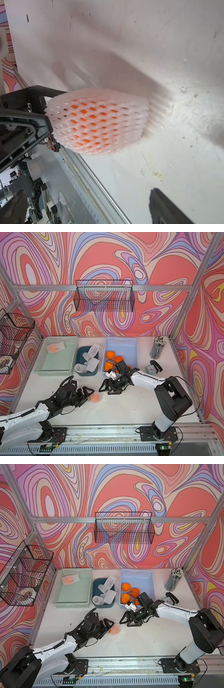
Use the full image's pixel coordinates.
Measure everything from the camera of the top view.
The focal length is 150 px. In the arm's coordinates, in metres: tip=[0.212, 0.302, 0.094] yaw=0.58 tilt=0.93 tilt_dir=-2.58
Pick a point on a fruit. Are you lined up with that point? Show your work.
Fruit: pixel (98, 121)
Spot straight below the gripper: (162, 146)
Offset right in the picture ≈ -0.039 m
Offset up in the picture ≈ 0.023 m
Picture right, in the arm's axes = (cos(yaw), sin(yaw)) = (cos(0.58), sin(0.58)) = (0.836, 0.548)
Picture up, in the arm's axes = (-sin(yaw), cos(yaw)) = (-0.548, 0.836)
Move = offset right × picture right + offset up × picture up = -0.039 × (0.836, 0.548) + 0.023 × (-0.548, 0.836) = (-0.045, -0.002) m
Goal = tip + move = (0.212, 0.302) + (-0.045, -0.002) = (0.167, 0.300) m
Distance to move = √((-0.045)² + (-0.002)²) = 0.045 m
Lined up (within 0.02 m)? 0.045 ≥ 0.02, so no
